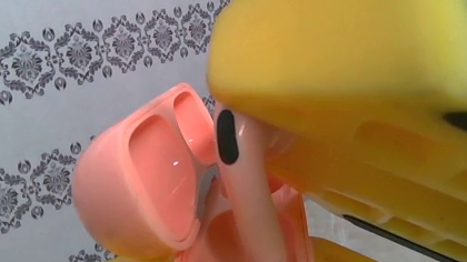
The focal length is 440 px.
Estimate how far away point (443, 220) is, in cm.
7.3
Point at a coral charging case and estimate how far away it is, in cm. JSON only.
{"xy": [127, 211], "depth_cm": 5.7}
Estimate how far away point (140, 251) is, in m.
0.062
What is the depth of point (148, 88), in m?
0.576
